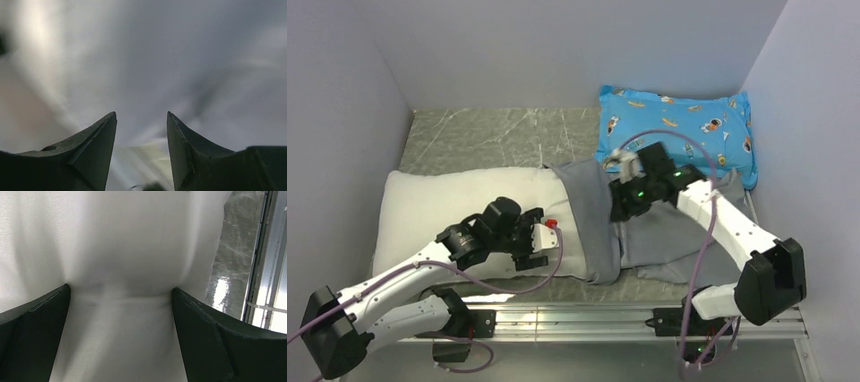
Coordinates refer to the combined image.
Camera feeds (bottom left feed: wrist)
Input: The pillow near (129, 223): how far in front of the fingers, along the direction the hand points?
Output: 0.036 metres
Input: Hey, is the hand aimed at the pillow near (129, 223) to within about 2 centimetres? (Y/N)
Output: N
